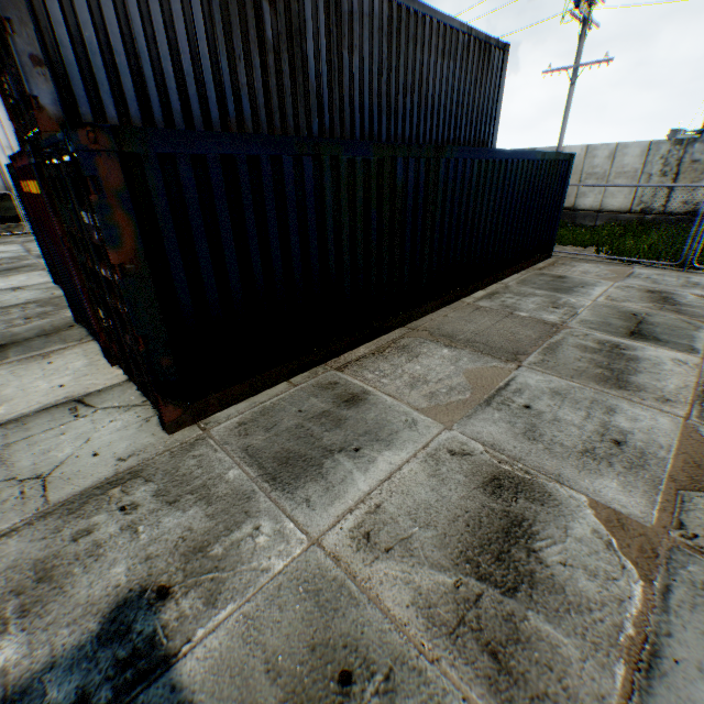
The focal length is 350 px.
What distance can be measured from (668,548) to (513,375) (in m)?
2.60

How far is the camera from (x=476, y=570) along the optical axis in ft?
8.48

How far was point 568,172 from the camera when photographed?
10328 millimetres

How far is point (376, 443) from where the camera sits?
150 inches

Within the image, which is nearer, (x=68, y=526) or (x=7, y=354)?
(x=68, y=526)

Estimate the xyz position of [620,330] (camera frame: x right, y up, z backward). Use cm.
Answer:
(483, 39, -632)

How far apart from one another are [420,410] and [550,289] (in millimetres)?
6203

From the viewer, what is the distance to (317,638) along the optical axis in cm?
223

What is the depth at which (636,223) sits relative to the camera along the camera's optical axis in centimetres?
1550

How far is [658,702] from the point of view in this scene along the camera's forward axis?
193cm

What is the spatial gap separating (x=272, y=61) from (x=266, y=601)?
7.64 meters

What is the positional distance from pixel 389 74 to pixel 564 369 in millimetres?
7387

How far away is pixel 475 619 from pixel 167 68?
23.9 ft

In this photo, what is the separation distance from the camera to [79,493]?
10.8 feet

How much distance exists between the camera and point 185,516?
3.05 meters

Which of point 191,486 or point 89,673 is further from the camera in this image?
point 191,486

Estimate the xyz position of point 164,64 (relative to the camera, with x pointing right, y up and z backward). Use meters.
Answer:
(-2.67, 4.09, -5.00)

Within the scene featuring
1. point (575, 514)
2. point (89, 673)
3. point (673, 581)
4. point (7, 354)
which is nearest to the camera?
point (89, 673)

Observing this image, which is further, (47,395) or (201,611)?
(47,395)

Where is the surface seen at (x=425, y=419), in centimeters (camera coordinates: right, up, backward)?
(87, -80, -417)

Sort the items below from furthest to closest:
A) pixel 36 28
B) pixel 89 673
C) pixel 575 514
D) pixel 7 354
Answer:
pixel 7 354, pixel 36 28, pixel 575 514, pixel 89 673

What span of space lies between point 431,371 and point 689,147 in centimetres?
1814

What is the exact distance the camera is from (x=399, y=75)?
26.5ft
